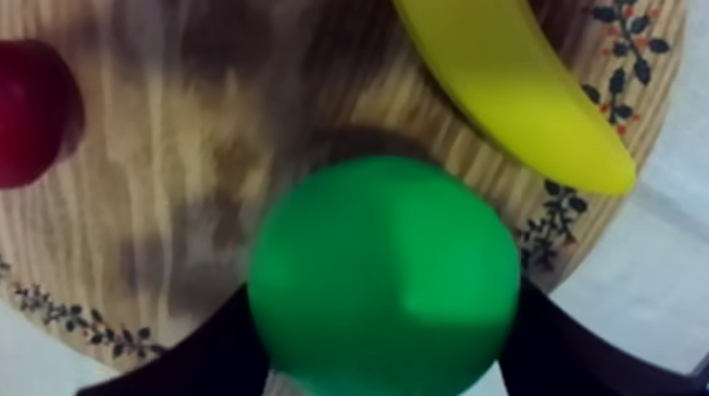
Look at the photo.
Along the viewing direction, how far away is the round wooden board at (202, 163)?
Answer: 7.0 inches
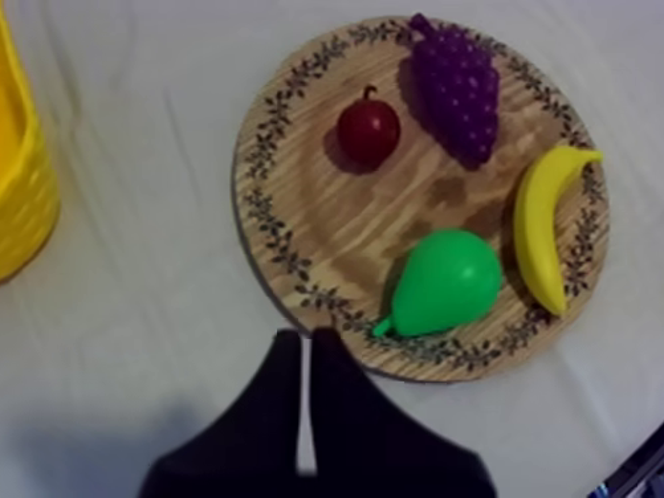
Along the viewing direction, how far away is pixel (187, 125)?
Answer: 16.8 inches
